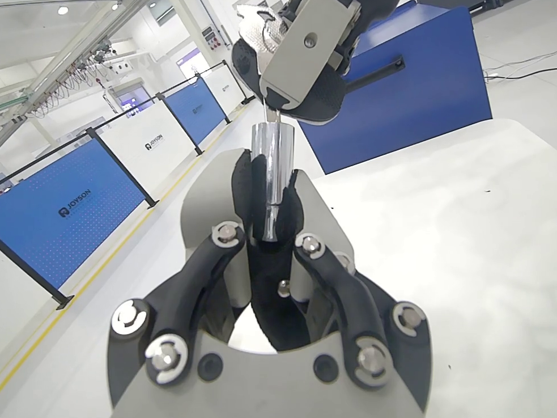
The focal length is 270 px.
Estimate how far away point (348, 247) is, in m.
0.09
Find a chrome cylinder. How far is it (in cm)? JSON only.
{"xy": [272, 139], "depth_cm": 11.7}
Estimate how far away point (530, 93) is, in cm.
151.3
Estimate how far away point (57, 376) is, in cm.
155.1
